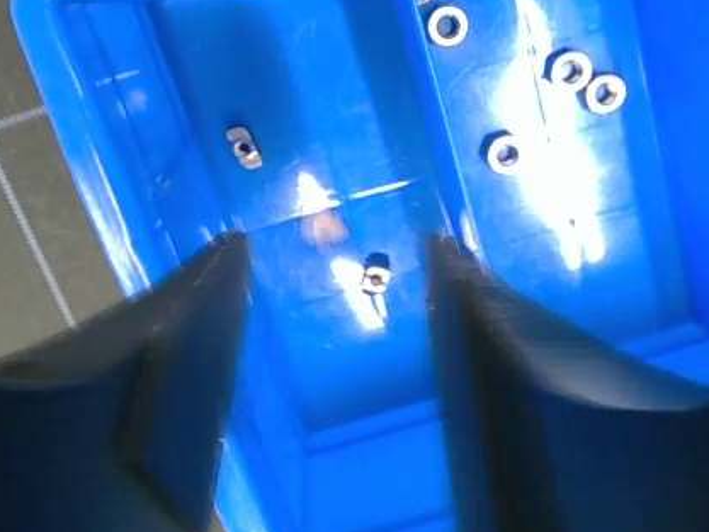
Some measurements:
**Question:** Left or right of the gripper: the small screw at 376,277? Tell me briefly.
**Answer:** Right, I think.

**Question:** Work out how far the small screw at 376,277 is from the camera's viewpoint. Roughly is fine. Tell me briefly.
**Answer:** 25 centimetres, roughly.

